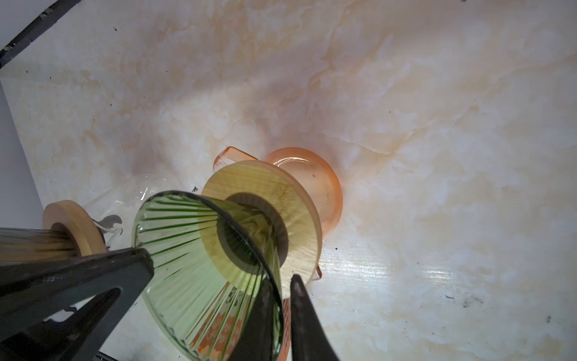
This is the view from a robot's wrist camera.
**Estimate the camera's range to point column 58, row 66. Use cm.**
Somewhere near 37.2 centimetres.

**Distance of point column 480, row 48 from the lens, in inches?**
6.1 inches, roughly.

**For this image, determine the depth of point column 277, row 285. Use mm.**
It's about 88 millimetres away.

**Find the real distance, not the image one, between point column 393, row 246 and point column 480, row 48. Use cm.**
It comes to 17.1 centimetres.

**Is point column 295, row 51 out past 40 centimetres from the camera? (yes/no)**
No

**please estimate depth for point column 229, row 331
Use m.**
Estimated at 0.124 metres.

